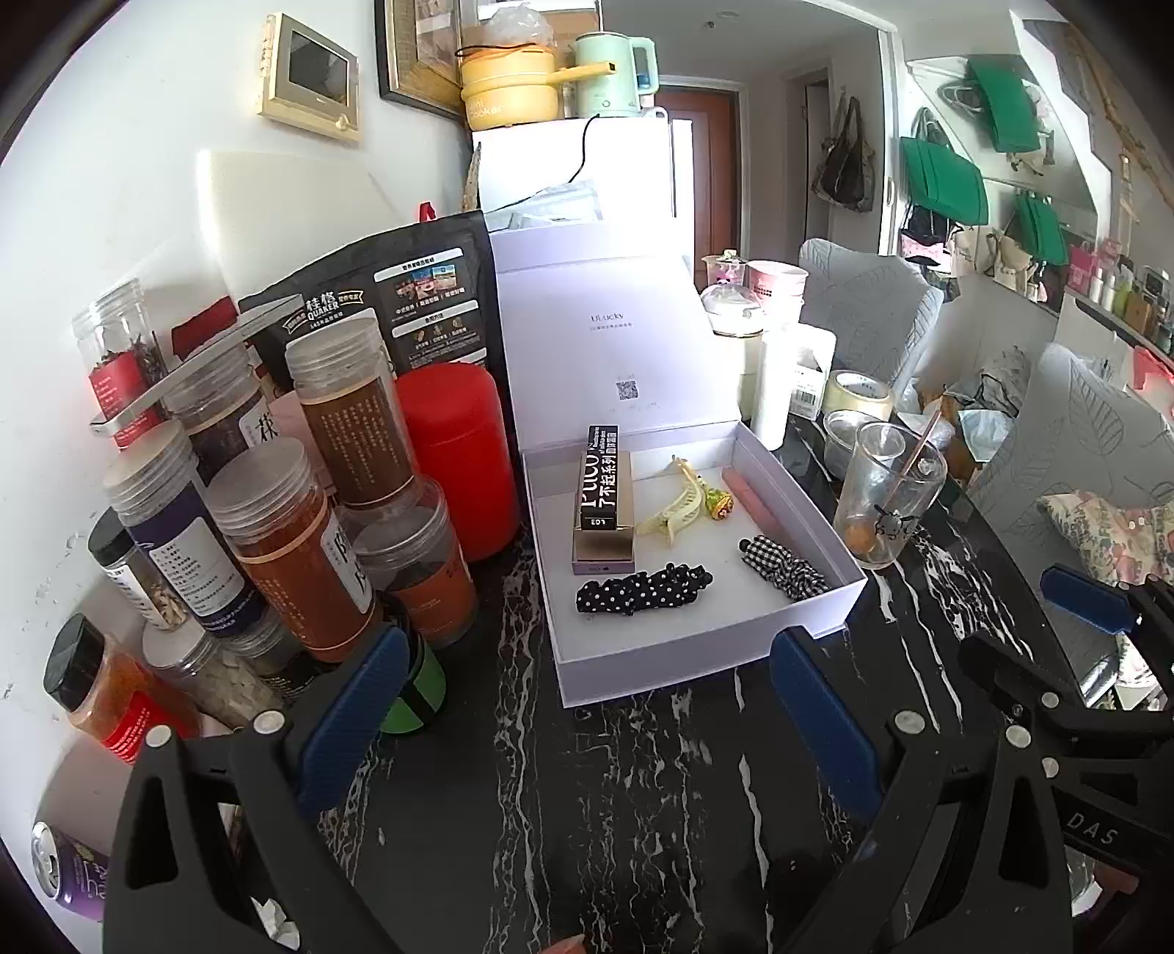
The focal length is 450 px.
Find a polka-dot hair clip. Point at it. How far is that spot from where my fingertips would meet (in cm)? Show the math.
Where the fingertips would meet: at (583, 614), depth: about 13.1 cm
Polka-dot hair clip: at (643, 588), depth: about 32.2 cm
Forward = object depth - fingertip depth = 32.2 - 13.1 = 19.1 cm
Right of the fingertips: about 4.3 cm
Down from the fingertips: about 3.2 cm
Total distance = sqrt(forward^2 + right^2 + down^2) = sqrt(19.1^2 + 4.3^2 + 3.2^2) = 19.8 cm
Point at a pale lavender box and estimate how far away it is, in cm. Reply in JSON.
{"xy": [705, 661], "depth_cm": 27.5}
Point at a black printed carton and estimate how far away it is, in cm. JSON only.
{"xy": [602, 478], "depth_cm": 33.9}
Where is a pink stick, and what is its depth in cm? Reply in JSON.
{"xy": [753, 500], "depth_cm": 40.1}
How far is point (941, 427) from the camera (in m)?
1.44
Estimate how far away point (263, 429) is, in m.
0.20
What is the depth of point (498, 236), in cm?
41.1
